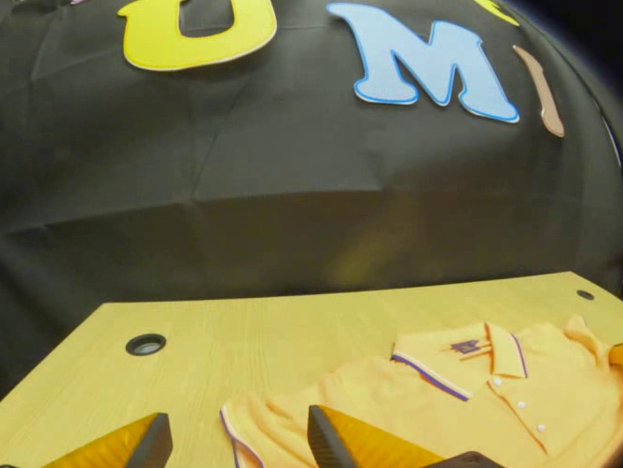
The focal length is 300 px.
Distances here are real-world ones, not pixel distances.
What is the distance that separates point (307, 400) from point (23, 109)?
836 millimetres

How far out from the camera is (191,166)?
47.9cm

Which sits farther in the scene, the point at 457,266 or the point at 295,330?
the point at 457,266

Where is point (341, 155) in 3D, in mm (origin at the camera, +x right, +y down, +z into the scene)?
(58, -155, 507)

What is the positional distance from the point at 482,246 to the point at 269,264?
448 mm

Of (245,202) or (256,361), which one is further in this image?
(245,202)

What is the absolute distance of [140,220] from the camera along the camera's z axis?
477 mm

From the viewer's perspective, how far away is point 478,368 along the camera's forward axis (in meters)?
0.283

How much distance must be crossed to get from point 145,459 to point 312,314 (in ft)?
1.267

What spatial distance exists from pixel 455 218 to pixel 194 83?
558mm

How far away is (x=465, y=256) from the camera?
563mm

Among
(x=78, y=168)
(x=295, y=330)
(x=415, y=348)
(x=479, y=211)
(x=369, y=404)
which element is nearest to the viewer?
(x=369, y=404)

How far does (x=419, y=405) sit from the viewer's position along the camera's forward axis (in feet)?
0.772

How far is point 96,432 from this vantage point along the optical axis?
161 millimetres

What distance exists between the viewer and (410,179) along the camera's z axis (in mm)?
520

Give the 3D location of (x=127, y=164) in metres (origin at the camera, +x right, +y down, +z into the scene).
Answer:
(-0.323, -0.159, 0.459)

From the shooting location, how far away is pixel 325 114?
1.648 ft

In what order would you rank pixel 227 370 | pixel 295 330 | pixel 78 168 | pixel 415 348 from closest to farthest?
pixel 227 370 < pixel 415 348 < pixel 295 330 < pixel 78 168

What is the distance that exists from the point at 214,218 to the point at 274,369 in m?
0.310

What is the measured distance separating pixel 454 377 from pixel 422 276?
312 millimetres

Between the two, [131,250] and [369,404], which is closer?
[369,404]

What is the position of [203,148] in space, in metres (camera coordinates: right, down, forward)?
(-0.177, -0.174, 0.480)

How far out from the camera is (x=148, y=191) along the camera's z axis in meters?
0.472
